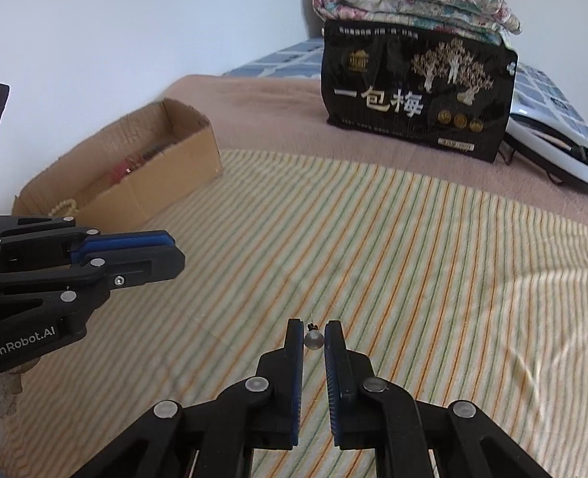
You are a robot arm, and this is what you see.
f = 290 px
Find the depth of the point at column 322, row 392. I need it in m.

0.16 metres

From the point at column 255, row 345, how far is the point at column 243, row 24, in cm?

88 centimetres

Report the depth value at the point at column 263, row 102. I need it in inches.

18 inches

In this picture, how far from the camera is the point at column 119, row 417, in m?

0.15 metres

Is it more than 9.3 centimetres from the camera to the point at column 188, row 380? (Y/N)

Y

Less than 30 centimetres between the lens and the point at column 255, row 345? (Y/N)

Y

